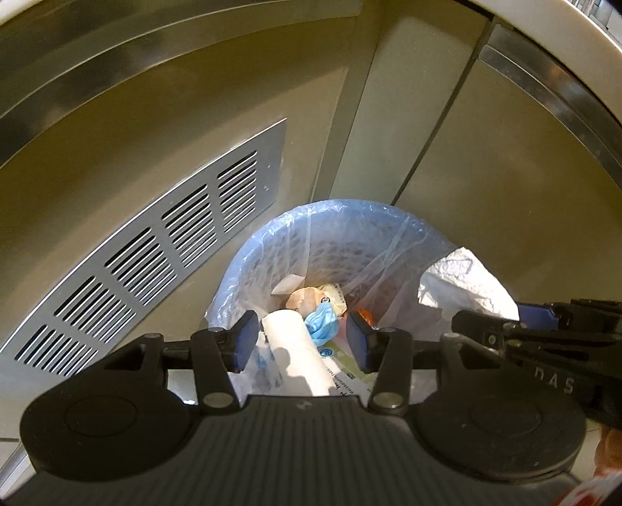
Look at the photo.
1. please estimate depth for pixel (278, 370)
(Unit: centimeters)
25.2 cm
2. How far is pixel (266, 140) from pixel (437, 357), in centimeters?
14.2 cm
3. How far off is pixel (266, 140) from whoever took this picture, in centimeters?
16.1 cm
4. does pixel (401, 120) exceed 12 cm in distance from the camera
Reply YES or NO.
YES
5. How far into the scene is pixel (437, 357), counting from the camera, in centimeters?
8.2 cm
